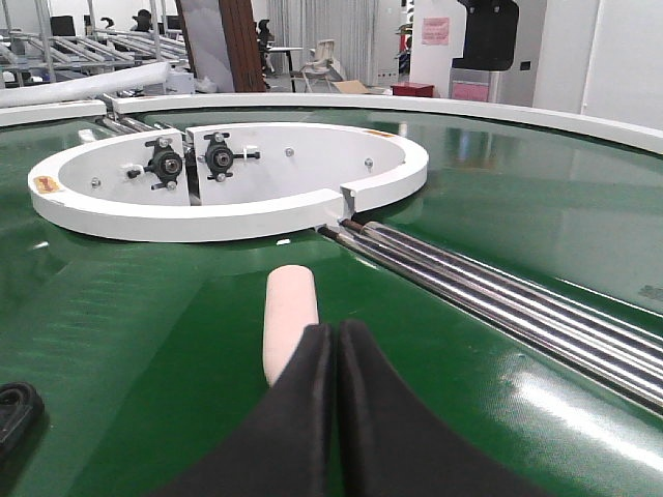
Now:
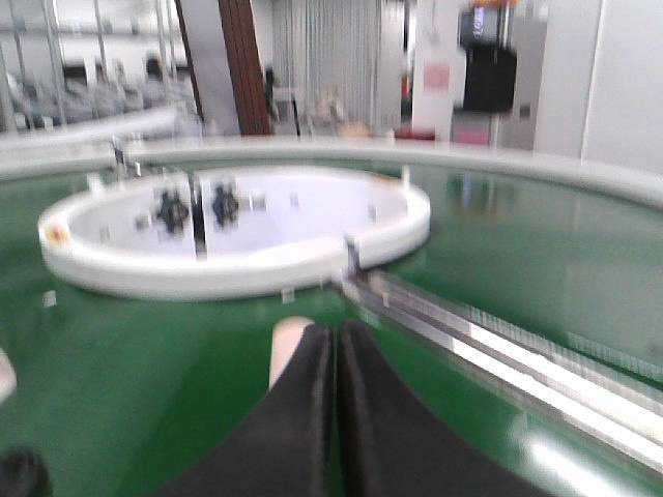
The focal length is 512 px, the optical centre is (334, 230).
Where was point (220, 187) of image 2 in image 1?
[213, 142]
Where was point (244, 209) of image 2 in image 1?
[238, 161]
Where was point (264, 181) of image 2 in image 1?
[258, 136]
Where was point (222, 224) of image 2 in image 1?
[215, 174]
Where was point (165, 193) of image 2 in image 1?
[157, 147]
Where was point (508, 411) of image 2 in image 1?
[501, 348]
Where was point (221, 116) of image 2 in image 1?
[214, 72]
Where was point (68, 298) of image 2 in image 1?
[61, 241]
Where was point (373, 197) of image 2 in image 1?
[370, 150]
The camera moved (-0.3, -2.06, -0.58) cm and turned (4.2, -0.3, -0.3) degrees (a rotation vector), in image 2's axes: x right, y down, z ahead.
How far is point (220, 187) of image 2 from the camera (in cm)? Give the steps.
In image 1: (213, 142)
Lens distortion: small
With the camera's turn undone = (213, 142) rotated by (-4.2, 0.3, 0.3) degrees = (217, 180)
Shift in y = 180 - 187 = -7 px, too small to triangulate
Depth ~ 110.0 cm
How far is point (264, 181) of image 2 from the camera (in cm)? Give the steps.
In image 1: (258, 136)
Lens distortion: small
With the camera's turn undone = (258, 136) rotated by (-4.2, 0.3, 0.3) degrees = (262, 174)
Shift in y = 174 - 181 = -7 px, too small to triangulate
Depth ~ 114.0 cm
